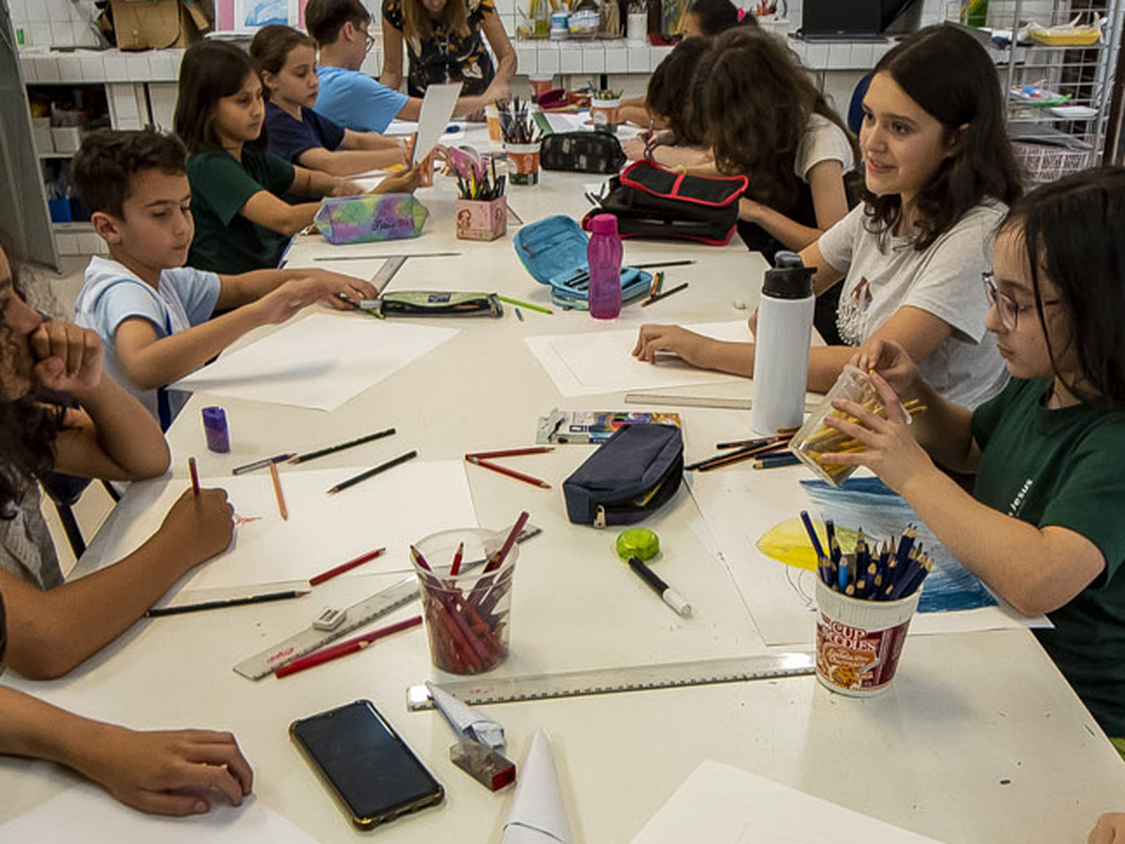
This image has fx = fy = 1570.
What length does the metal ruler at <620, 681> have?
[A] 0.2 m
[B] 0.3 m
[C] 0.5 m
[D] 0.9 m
[B]
